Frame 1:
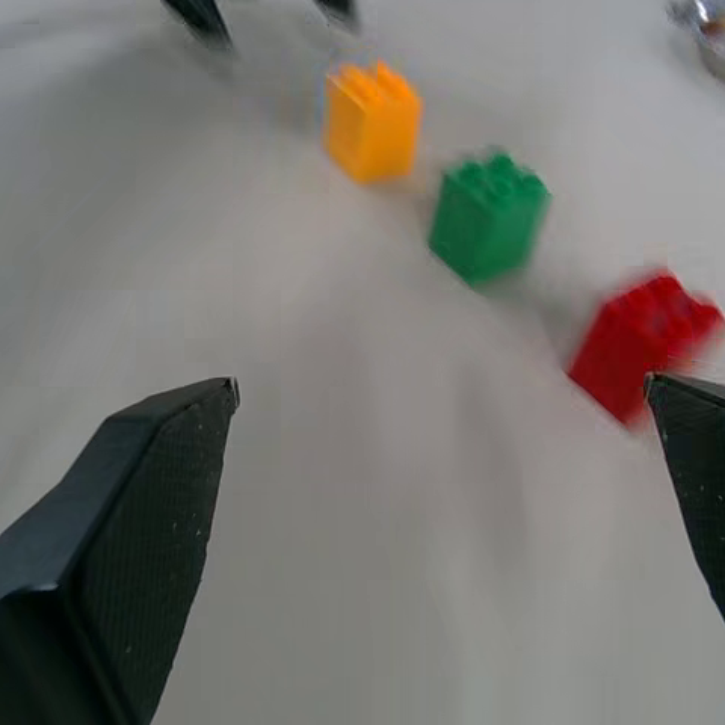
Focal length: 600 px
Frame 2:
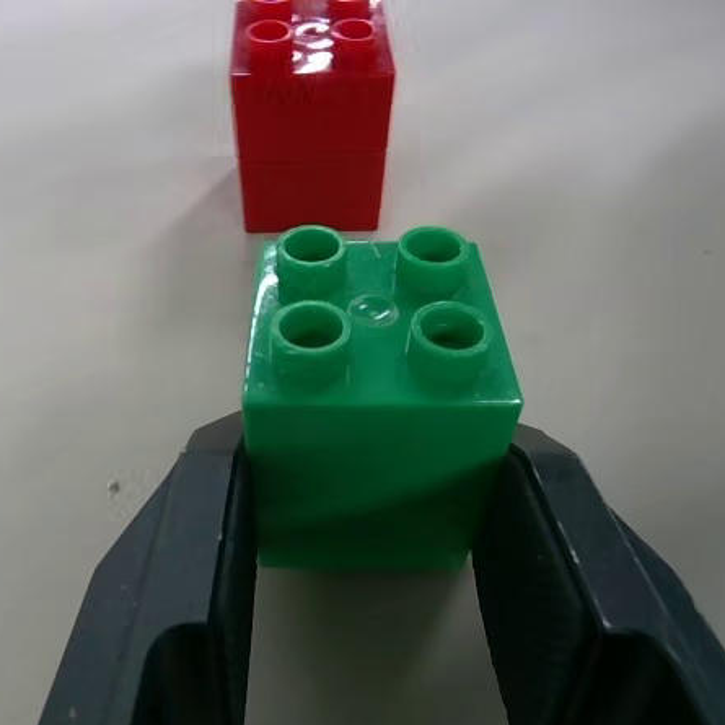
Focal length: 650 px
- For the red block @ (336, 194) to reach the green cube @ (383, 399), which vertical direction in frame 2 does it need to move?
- Down
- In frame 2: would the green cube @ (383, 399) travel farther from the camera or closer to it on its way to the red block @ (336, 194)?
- Farther
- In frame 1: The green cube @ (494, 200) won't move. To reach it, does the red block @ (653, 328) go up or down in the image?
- Up
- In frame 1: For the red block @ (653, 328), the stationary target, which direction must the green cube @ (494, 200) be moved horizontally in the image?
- Right
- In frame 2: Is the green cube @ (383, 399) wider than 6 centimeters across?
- No
